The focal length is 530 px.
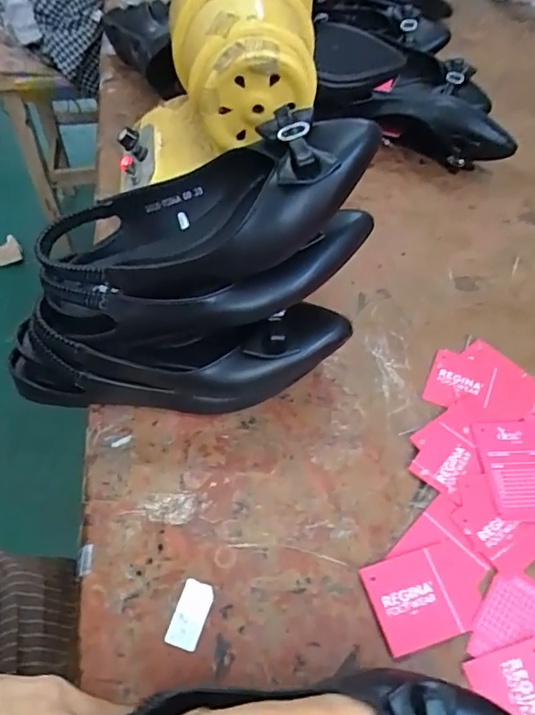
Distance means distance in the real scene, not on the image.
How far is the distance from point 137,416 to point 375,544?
0.210 meters

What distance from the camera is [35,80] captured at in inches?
43.81

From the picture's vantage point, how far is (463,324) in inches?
19.31

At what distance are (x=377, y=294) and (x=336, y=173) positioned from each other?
0.209m

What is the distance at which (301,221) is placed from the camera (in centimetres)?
34.6

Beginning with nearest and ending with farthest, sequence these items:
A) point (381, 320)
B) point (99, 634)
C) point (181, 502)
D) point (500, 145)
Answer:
1. point (99, 634)
2. point (181, 502)
3. point (381, 320)
4. point (500, 145)

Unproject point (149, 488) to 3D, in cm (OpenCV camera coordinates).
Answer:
(-8.9, 9.8, 39.9)

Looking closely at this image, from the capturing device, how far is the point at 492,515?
1.273 feet

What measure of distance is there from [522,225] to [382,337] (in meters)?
0.225

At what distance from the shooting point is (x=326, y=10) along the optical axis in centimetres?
58.9

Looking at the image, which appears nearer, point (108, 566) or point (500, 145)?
point (108, 566)

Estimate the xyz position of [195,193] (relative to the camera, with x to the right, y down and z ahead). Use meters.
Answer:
(-0.052, -0.118, 0.384)

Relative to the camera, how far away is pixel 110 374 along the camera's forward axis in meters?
0.387

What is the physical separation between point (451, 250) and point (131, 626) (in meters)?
0.447

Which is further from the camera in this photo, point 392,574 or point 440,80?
point 440,80

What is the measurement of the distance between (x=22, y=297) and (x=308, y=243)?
1287mm

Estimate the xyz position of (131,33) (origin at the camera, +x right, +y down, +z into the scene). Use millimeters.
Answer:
(-170, -402, 662)

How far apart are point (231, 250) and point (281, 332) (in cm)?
6.6

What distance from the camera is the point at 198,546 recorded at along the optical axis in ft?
1.226

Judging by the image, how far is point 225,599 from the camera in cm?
35.6

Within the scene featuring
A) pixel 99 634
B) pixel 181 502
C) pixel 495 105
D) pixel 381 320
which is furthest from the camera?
pixel 495 105

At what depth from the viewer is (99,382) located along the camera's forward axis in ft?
1.284
